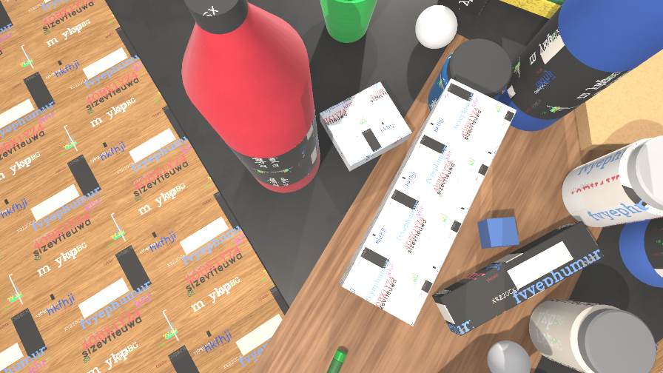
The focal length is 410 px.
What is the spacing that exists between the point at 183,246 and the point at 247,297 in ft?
0.755

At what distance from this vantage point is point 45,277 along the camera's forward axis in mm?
1116

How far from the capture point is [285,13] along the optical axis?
0.552m

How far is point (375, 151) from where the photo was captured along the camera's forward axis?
479 millimetres

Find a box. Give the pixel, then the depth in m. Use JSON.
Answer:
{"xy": [517, 277], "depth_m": 0.439}

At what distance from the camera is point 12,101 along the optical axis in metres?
1.222

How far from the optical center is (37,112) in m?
1.214

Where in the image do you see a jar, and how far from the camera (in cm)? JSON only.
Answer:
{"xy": [592, 337], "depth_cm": 36.0}

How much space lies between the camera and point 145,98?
1.221 metres

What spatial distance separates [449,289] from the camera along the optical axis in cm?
45.2

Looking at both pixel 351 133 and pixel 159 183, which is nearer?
pixel 351 133

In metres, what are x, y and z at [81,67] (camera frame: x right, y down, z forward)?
(-0.761, -0.361, 1.243)

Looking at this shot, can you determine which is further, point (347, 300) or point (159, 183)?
point (159, 183)

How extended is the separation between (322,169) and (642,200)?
0.328 m

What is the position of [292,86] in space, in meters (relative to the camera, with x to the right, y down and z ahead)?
(-0.026, -0.066, 0.270)

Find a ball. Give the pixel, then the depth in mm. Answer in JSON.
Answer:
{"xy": [436, 27], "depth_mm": 491}

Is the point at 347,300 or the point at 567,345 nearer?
the point at 567,345

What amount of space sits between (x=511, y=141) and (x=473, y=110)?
0.608 ft

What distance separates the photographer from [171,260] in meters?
1.123

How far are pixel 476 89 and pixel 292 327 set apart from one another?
32.8 centimetres
